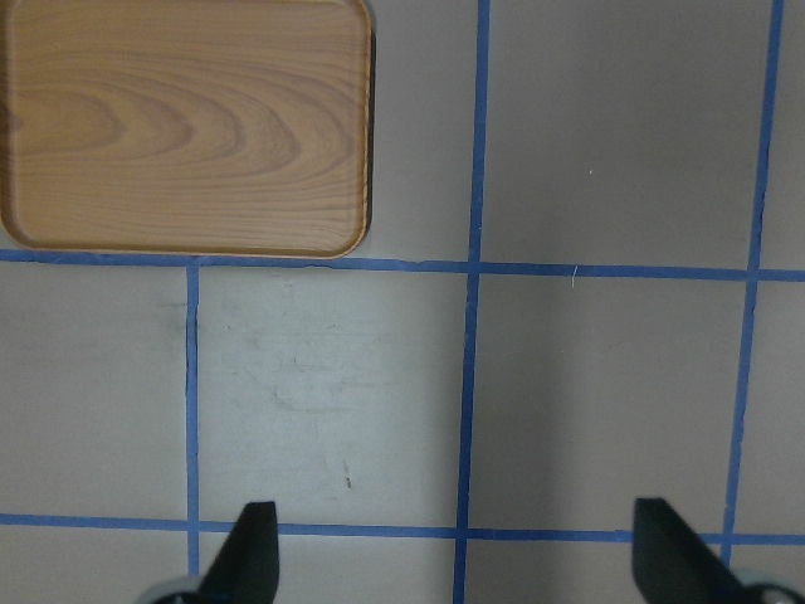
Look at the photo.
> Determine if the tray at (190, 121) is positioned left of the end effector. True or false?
true
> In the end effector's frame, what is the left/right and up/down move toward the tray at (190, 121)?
19.4 centimetres left, then 17.2 centimetres up.
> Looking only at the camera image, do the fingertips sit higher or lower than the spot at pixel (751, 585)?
Higher.
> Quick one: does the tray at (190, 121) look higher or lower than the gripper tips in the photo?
Higher.
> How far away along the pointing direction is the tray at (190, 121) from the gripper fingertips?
34.5 centimetres forward.
